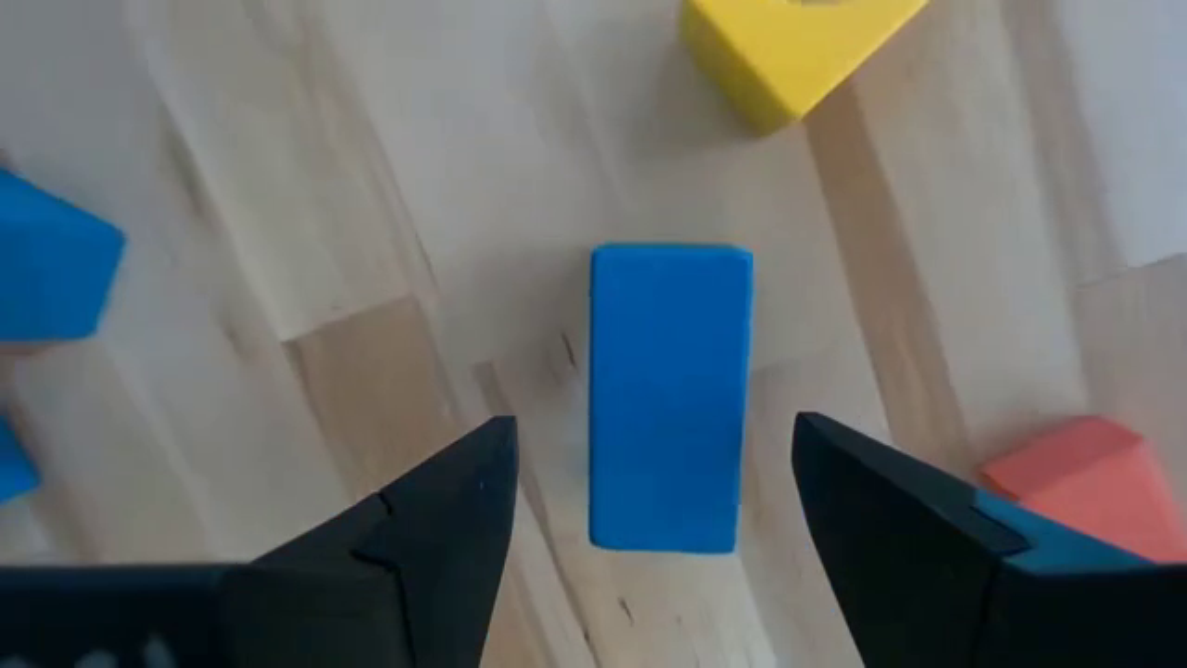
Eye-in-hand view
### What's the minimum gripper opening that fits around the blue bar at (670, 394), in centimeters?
3.0 cm.

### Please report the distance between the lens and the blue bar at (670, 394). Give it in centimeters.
11.4 cm.

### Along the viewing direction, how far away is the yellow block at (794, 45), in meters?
0.101 m.

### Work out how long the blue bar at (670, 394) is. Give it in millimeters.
61 mm.

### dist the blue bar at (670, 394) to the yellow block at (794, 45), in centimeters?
6.4 cm.

